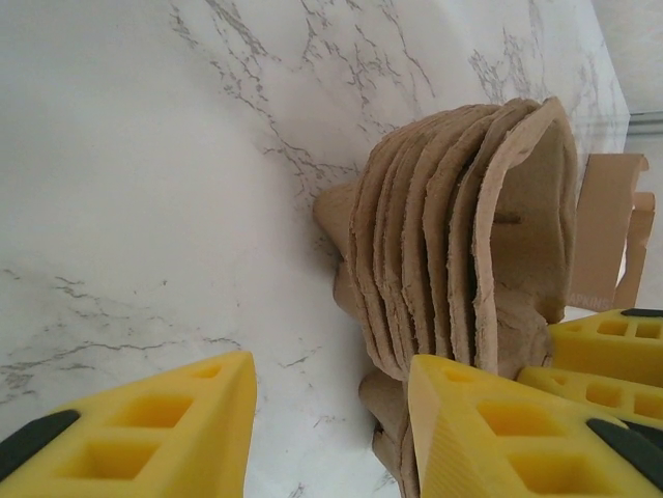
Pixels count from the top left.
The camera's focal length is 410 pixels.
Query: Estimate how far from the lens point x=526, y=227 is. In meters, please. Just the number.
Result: 0.178
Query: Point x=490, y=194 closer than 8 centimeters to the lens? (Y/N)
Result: N
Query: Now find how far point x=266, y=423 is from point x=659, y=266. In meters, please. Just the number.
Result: 0.760
